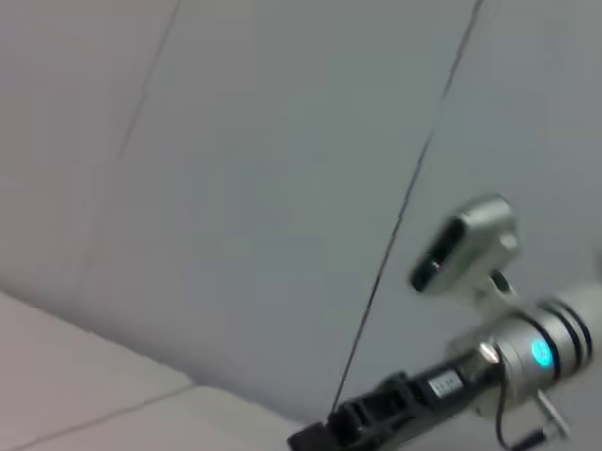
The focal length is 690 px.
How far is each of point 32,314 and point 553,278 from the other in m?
0.66

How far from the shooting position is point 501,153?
80.6 centimetres

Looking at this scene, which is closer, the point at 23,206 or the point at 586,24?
the point at 586,24

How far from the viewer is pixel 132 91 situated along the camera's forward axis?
36.53 inches

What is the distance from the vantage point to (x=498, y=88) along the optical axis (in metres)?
0.81

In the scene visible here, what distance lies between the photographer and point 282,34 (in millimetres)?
878

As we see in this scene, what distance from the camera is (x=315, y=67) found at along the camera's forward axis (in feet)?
2.84

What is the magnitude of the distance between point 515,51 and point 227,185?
38.7cm

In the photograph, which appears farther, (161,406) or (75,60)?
(75,60)

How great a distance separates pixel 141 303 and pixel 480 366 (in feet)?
1.81

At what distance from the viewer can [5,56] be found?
0.97m

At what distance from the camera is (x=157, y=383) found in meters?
0.82

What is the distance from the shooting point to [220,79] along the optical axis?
898 millimetres

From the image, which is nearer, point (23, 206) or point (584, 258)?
point (584, 258)

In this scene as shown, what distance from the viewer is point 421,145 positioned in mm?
830

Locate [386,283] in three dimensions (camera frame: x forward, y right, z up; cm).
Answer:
(83.7, 10.3, -7.1)

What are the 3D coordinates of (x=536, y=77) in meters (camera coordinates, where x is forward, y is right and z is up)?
(0.798, 0.273, 0.172)

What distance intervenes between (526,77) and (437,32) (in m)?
0.12

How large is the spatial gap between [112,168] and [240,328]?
0.906ft

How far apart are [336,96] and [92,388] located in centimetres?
44.0

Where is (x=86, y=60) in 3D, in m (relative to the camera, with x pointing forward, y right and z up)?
(0.944, -0.288, 0.223)
